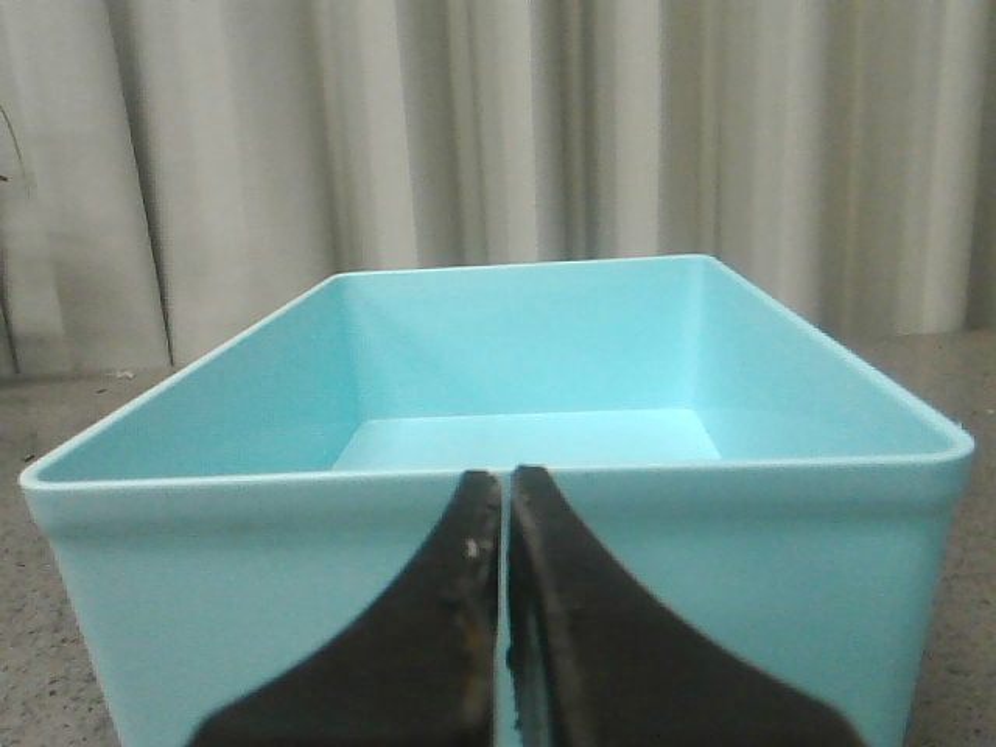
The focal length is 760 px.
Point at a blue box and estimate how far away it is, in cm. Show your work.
Location: (769, 483)
Edges: (28, 501), (953, 501)
Size in pixels = 953 - 28 = 925 px
Actual size: about 22.9 cm
Depth = focal length * actual size / size in pixels = 760 * 22.9 / 925 = 18.8 cm
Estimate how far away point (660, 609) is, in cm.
7.4
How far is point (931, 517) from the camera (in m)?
0.186
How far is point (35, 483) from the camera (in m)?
0.198
